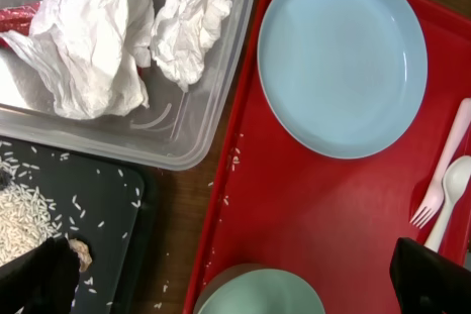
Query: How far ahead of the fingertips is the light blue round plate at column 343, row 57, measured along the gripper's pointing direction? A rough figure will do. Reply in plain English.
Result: I'd say 26 cm.
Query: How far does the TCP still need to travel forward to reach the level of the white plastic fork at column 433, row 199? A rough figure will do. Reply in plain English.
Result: About 22 cm along the axis.
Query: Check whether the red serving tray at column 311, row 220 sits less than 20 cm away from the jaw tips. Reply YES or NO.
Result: NO
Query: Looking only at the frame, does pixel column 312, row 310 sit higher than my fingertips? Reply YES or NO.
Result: NO.
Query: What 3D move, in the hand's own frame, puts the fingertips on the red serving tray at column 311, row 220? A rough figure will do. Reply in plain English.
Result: It's 8 cm right, 14 cm down and 18 cm forward in the gripper's frame.
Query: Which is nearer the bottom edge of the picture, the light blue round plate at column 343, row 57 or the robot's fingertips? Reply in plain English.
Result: The robot's fingertips are nearer the bottom of the picture than the light blue round plate at column 343, row 57.
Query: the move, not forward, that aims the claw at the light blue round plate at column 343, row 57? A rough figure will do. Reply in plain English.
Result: Slide 11 cm right and 0 cm up.
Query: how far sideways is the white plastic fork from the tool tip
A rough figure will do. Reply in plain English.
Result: 21 cm right, approximately.
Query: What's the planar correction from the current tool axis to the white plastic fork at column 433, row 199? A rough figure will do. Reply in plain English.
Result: Shift 21 cm right and 14 cm down.
